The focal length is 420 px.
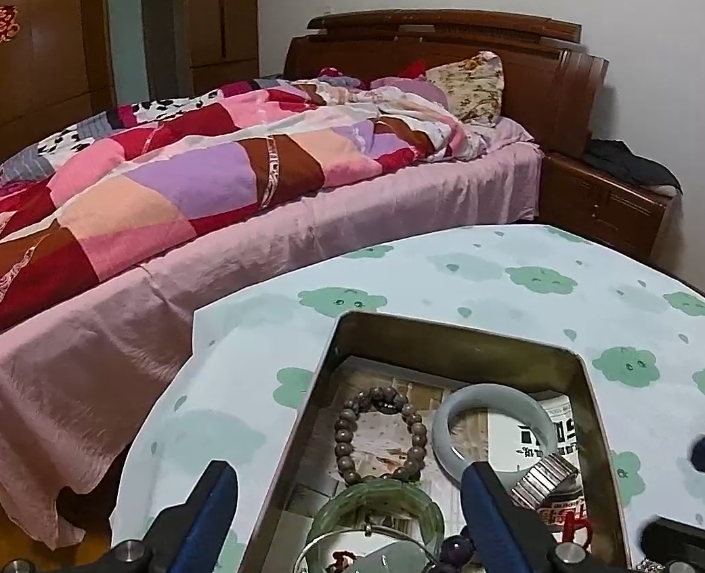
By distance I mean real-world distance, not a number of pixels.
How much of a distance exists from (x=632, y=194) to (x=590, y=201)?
0.590 feet

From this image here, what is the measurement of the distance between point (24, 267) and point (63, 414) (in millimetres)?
269

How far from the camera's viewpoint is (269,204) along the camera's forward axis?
2.843 feet

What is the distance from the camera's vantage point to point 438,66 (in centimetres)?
179.1

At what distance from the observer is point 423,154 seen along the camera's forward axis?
1.216 metres

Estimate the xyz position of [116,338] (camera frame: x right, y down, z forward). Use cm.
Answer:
(-39.9, 7.5, 62.2)

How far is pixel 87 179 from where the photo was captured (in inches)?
31.05

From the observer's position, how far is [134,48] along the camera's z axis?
293.9 cm

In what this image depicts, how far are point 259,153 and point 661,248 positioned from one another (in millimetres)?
1559

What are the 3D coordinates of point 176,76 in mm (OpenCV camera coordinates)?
(-1340, -1711, 2777)

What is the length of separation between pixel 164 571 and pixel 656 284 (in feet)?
1.584

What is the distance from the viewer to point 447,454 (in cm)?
19.3

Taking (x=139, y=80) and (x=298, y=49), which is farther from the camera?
(x=139, y=80)

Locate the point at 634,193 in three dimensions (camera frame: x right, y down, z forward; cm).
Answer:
(101.3, -38.6, 124.7)

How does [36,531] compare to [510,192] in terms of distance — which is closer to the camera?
[36,531]

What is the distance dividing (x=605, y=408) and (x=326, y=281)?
0.235 meters

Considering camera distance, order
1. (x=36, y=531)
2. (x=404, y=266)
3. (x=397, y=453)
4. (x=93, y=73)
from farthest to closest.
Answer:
1. (x=93, y=73)
2. (x=36, y=531)
3. (x=404, y=266)
4. (x=397, y=453)

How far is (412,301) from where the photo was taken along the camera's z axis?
0.326m

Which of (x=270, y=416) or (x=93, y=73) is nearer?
(x=270, y=416)

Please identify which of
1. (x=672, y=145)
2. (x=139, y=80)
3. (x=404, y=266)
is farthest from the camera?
(x=139, y=80)

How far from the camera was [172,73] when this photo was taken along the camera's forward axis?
281.7 cm

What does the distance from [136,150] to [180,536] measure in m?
1.024

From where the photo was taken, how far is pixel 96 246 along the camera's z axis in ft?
2.064
